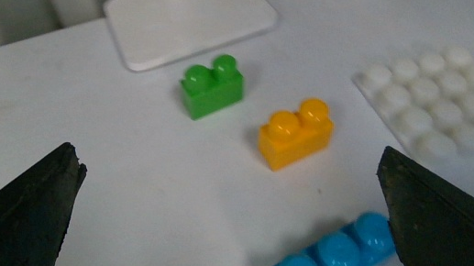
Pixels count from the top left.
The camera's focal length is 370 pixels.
How far must the jaws travel forward to reach the level of the block at (292, 135) in cm?
19.6 cm

The block at (292, 135), left or right of the fingertips, and how much in cm?
right 8.5 cm

What is the forward (approach-axis) distance from the jaw tips to the green brick at (210, 89) in cm?
27.2 cm

